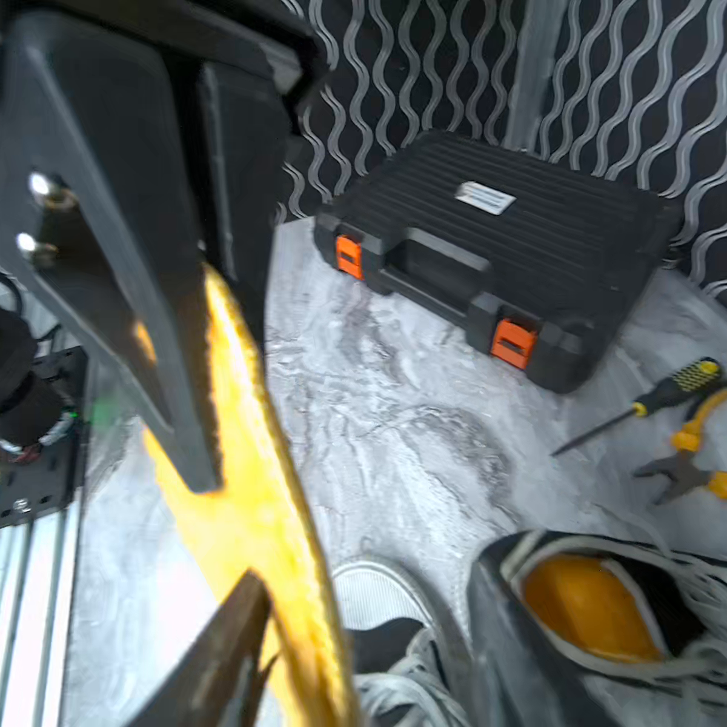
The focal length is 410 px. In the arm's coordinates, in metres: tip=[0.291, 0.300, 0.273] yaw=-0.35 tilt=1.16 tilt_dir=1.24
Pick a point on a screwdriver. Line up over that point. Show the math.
Screwdriver: at (645, 406)
Where the gripper would land: (386, 674)
Gap right in the image ≈ 0.254 m
Gap up in the image ≈ 0.198 m
Image right, in the arm's axes = (cos(yaw), sin(yaw)) = (cos(-0.35), sin(-0.35)) = (0.939, -0.343)
Image up, in the arm's axes = (-sin(yaw), cos(yaw)) = (0.343, 0.939)
Move = gap right × image right + gap up × image up = 0.254 × (0.939, -0.343) + 0.198 × (0.343, 0.939) = (0.306, 0.099) m
Target = tip + move = (0.291, 0.300) + (0.306, 0.099) = (0.597, 0.399) m
Length of the move = √(0.306² + 0.099²) = 0.322 m
Lined up before moving (within 0.02 m)? 0.322 ≥ 0.02, so no
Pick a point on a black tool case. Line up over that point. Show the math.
Black tool case: at (495, 252)
Where the gripper would land: (386, 674)
Gap right in the image ≈ 0.124 m
Gap up in the image ≈ 0.351 m
Image right, in the arm's axes = (cos(yaw), sin(yaw)) = (cos(-0.35), sin(-0.35)) = (0.939, -0.343)
Image up, in the arm's axes = (-sin(yaw), cos(yaw)) = (0.343, 0.939)
Move = gap right × image right + gap up × image up = 0.124 × (0.939, -0.343) + 0.351 × (0.343, 0.939) = (0.237, 0.287) m
Target = tip + move = (0.291, 0.300) + (0.237, 0.287) = (0.528, 0.587) m
Length of the move = √(0.237² + 0.287²) = 0.372 m
Lined up before moving (within 0.02 m)? 0.372 ≥ 0.02, so no
